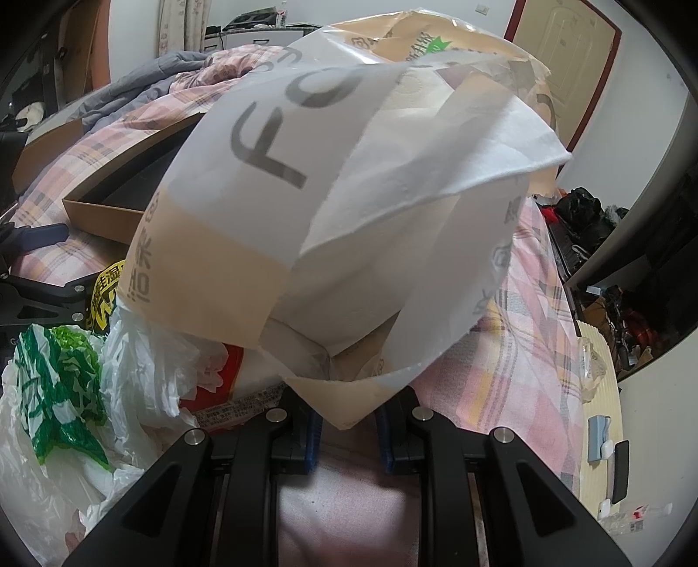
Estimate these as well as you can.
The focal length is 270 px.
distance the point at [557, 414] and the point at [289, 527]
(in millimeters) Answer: Close to 135 millimeters.
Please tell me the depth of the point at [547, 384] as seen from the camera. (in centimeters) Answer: 11.0 centimeters.
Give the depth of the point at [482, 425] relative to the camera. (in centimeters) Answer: About 9.0 centimeters from the camera.
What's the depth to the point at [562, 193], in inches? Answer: About 43.5 inches.
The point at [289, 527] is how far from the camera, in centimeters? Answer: It's 6.3 centimeters away.
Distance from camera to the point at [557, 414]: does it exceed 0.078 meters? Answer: Yep
